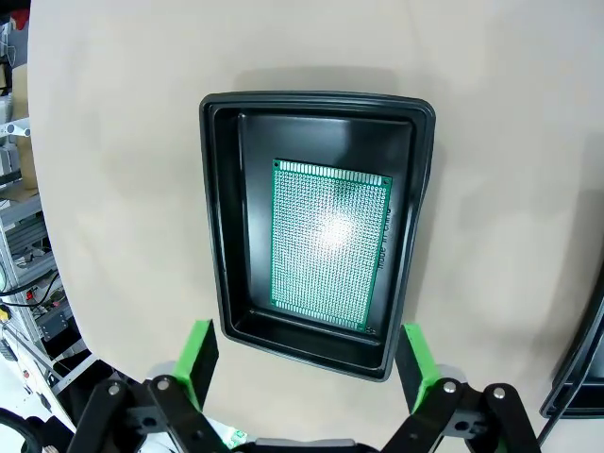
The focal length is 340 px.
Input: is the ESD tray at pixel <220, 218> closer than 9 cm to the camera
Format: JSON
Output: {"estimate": false}
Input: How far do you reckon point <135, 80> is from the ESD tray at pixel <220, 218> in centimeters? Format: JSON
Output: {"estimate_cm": 14.7}
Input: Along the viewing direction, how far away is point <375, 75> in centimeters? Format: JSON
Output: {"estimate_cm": 18.1}
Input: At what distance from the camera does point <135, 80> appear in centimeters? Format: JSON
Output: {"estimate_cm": 24.1}
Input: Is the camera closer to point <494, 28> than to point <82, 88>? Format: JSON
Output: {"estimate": true}
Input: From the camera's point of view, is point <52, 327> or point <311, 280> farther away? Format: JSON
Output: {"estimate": "point <52, 327>"}
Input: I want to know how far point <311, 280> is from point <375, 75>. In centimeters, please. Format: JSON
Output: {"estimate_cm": 15.0}
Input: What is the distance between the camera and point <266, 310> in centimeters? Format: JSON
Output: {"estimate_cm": 27.8}
